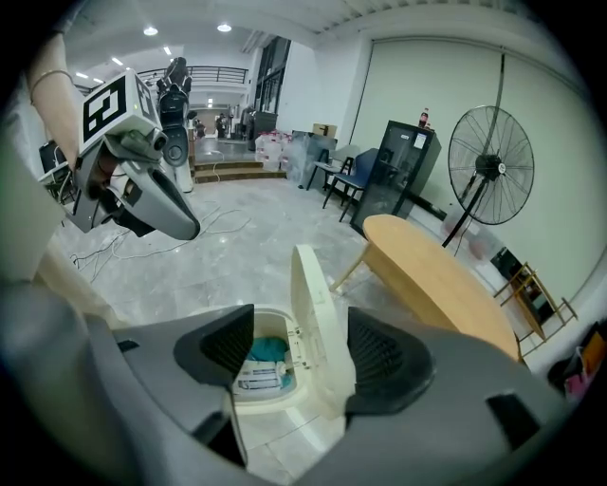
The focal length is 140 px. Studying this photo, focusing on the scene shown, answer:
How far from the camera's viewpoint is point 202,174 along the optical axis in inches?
69.50

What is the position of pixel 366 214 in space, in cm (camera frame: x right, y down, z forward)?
(62.5, -23.4, 128.8)

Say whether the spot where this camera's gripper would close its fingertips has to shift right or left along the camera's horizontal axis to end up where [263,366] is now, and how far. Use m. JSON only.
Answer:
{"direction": "left", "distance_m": 0.121}

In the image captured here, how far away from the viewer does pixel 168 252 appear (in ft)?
2.588

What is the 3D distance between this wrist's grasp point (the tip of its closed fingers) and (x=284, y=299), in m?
0.690

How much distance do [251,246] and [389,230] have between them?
0.867 meters

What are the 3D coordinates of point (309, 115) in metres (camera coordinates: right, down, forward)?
(0.161, -2.353, 2.209)

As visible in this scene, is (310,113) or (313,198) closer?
(313,198)

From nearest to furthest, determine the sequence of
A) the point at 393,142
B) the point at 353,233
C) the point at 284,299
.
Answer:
the point at 284,299 → the point at 393,142 → the point at 353,233

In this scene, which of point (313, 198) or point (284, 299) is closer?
point (284, 299)

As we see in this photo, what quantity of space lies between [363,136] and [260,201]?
177.4cm

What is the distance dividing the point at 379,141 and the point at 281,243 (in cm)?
189.5

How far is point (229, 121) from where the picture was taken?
532.2 centimetres

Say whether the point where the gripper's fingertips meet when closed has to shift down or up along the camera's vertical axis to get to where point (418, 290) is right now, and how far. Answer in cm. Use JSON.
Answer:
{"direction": "down", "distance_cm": 10.8}

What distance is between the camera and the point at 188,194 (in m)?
1.444

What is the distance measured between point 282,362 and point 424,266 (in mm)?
631

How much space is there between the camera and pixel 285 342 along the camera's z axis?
472mm

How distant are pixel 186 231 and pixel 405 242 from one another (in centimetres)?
71.4

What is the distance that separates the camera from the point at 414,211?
4.459 feet

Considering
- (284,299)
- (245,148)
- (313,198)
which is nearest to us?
(284,299)

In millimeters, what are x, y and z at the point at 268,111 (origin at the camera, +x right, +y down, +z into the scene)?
(-1125, -4462, 3942)

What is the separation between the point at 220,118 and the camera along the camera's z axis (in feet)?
16.463

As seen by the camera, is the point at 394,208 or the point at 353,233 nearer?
the point at 394,208

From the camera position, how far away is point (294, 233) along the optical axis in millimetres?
1207

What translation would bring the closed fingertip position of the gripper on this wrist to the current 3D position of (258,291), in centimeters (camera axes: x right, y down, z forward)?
(-22.7, 23.4, 63.3)

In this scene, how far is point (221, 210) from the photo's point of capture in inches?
50.83

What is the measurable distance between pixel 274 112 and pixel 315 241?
4.881 m
